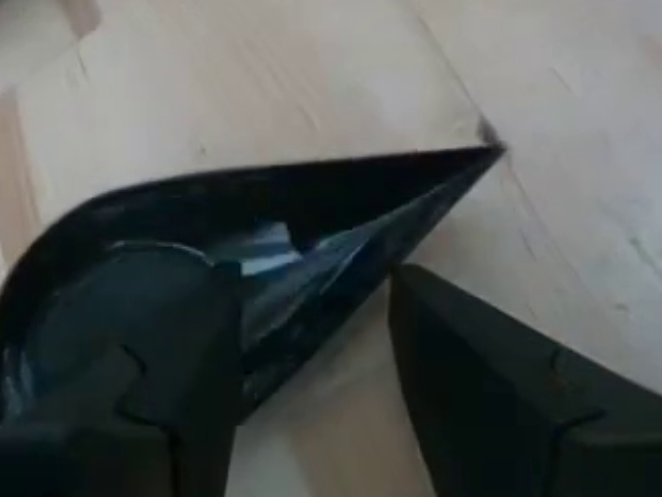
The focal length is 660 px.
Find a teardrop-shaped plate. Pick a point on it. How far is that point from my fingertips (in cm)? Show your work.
Where the fingertips would meet: pixel (318, 289), depth ≈ 10.9 cm
Teardrop-shaped plate: pixel (306, 227), depth ≈ 10.8 cm
Forward = object depth - fingertip depth = 10.8 - 10.9 = -0.1 cm
Right of the fingertips ≈ -0.2 cm
Down from the fingertips ≈ -1.0 cm
Distance = √(forward² + right² + down²) = √((-0.1)² + (-0.2)² + (-1.0)²) = 1.0 cm
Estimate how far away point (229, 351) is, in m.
0.086
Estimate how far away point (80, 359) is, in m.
0.119
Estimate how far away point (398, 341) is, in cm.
10.0
